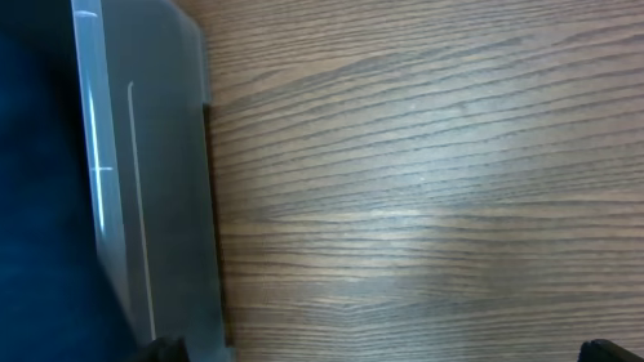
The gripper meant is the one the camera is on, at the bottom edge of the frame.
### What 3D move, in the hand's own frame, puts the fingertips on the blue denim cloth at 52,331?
left by 15.8 centimeters, then down by 6.5 centimeters, then forward by 8.2 centimeters

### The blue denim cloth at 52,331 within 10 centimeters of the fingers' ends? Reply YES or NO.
NO

